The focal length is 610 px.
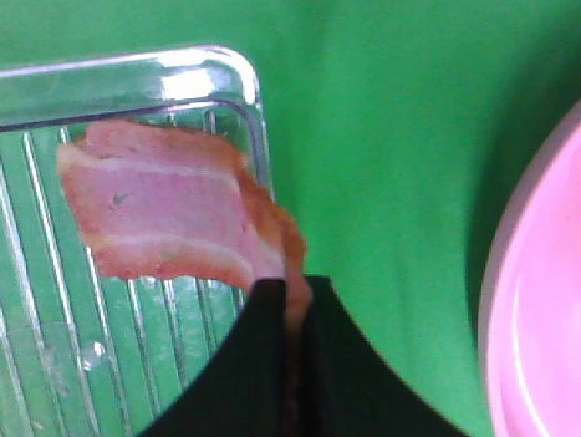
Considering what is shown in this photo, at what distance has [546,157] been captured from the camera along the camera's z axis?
171mm

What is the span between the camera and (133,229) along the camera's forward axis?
0.188m

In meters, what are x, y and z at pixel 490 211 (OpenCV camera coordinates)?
(0.065, -0.003, 0.202)

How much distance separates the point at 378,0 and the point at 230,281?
3.81 inches

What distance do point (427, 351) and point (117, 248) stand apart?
11.1 centimetres

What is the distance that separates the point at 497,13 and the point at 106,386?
0.175 m

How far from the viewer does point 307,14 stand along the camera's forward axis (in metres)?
0.178

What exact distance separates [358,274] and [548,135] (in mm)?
75

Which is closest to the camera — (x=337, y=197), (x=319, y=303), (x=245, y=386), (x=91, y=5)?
(x=245, y=386)

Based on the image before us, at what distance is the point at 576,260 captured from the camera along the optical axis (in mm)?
205

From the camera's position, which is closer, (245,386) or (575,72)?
(245,386)

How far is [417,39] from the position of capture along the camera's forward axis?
18.2cm

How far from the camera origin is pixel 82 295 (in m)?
0.205

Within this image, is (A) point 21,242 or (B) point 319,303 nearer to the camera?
(B) point 319,303

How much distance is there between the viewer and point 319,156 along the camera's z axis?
0.193 m

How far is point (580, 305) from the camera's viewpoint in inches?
8.31

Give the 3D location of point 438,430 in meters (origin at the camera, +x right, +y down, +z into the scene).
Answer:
(0.017, 0.024, 0.072)

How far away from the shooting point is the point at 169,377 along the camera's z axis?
8.52 inches

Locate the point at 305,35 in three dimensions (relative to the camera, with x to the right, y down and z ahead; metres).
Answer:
(0.004, -0.055, 0.180)

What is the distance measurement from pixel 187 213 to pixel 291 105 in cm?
4.6

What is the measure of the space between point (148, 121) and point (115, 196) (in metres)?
0.025

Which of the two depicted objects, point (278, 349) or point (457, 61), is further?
point (457, 61)

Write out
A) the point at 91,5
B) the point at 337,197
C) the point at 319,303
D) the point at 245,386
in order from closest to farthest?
the point at 245,386 → the point at 319,303 → the point at 91,5 → the point at 337,197
